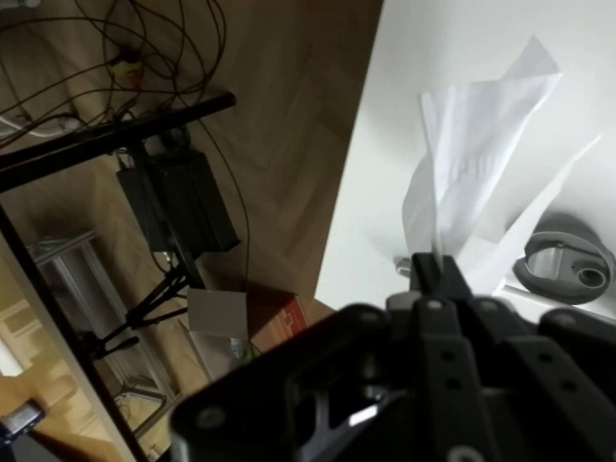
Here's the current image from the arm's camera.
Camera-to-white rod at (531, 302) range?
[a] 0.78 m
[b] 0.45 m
[b]

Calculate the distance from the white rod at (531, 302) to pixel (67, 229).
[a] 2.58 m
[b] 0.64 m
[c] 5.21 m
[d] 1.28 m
[a]

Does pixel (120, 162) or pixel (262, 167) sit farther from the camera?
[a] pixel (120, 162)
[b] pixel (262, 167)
[a]

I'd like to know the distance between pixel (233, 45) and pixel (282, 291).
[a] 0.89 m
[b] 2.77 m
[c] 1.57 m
[a]

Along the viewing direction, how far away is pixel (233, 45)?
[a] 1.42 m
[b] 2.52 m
[a]

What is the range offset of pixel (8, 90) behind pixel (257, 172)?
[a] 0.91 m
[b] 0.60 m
[b]

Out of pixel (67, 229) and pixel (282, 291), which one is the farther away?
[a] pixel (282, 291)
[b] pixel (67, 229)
[b]

